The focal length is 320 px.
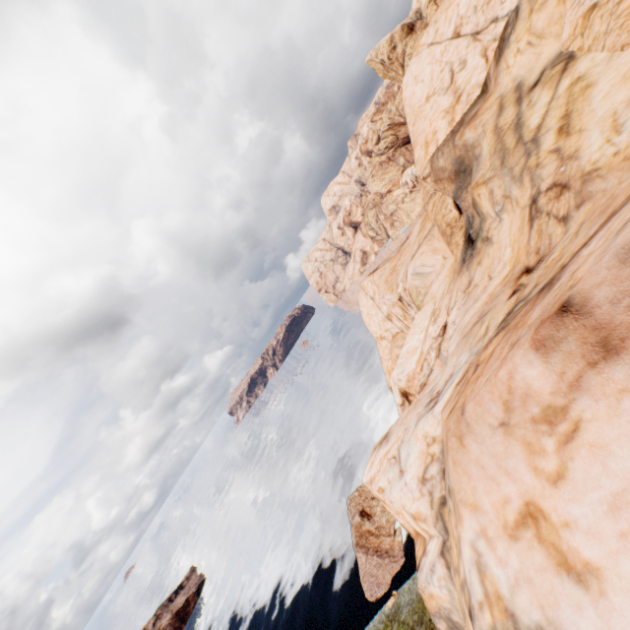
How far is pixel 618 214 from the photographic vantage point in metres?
3.94

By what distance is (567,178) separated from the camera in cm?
736

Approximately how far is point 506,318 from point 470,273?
806 cm

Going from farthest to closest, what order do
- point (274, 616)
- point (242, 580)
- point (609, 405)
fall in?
point (242, 580) → point (274, 616) → point (609, 405)

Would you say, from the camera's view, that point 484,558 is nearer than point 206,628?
Yes

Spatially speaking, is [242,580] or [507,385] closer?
[507,385]

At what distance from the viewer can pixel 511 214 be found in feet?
32.9

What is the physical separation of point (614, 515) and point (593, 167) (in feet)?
23.6

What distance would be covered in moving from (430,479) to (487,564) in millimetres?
4442

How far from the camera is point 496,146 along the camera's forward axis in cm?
1088

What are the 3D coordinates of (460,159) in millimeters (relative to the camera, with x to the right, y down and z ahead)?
(6367, -6798, 13812)

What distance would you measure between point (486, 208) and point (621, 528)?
1152cm

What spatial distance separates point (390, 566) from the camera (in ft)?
111

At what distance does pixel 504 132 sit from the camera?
10.7m

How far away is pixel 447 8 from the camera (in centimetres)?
2127

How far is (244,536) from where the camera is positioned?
7831 cm

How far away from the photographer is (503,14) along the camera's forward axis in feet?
58.3

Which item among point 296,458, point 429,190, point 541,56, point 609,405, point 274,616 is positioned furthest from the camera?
point 296,458

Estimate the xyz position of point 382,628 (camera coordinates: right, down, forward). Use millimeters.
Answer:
(6352, 29533, 29672)

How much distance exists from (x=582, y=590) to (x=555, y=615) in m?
0.38

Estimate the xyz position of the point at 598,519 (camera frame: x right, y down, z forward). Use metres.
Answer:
(2.23, 1.60, 2.47)

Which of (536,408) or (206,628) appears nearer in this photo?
(536,408)

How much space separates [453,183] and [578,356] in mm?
13672
